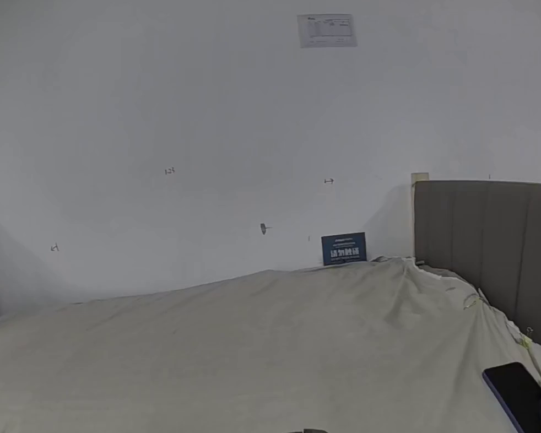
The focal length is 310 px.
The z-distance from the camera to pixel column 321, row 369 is 488 mm.
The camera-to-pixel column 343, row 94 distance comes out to 1184 mm.
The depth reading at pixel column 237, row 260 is 1248 mm.
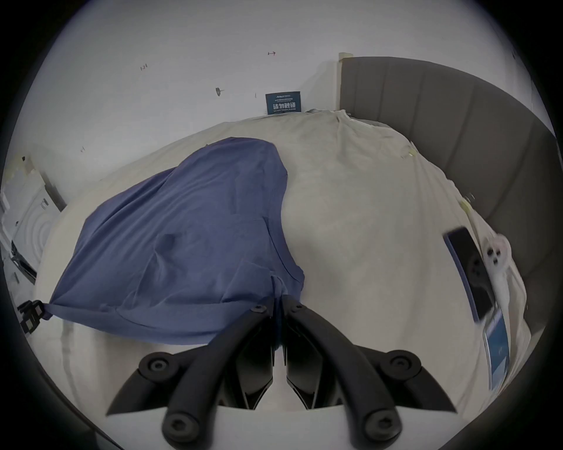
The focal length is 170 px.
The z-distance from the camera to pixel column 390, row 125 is 396 mm.
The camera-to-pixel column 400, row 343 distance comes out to 119 mm.
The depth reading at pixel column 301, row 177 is 296 mm.
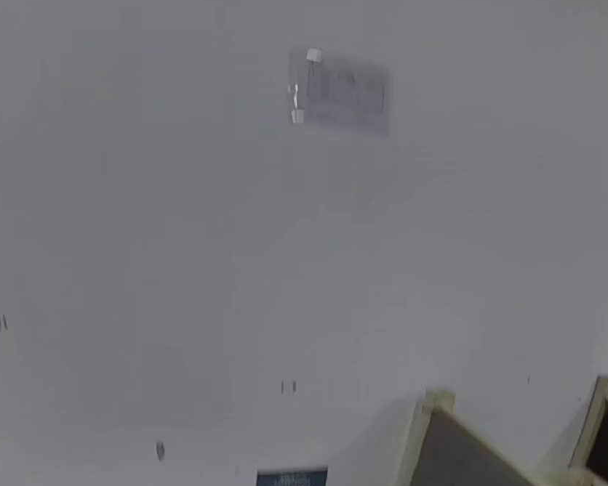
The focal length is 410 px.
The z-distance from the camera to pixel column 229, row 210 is 783 mm.
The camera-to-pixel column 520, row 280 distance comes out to 1014 mm.
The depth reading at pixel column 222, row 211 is 779 mm.
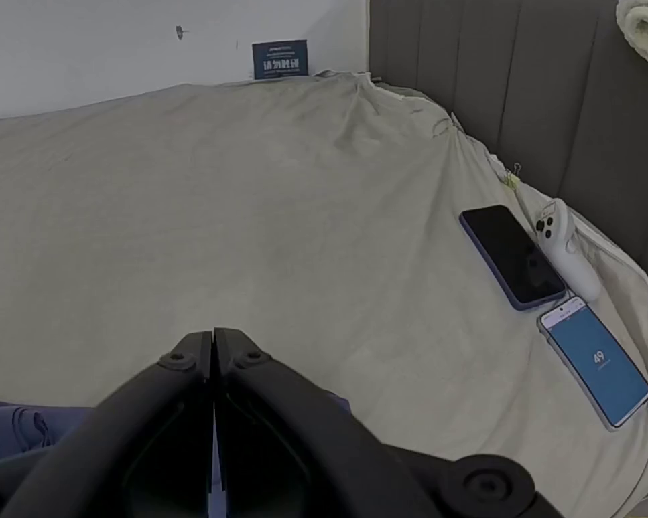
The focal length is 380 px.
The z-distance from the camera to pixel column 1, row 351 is 290 mm.
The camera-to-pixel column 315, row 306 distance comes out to 394 mm.
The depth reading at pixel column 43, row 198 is 493 mm.
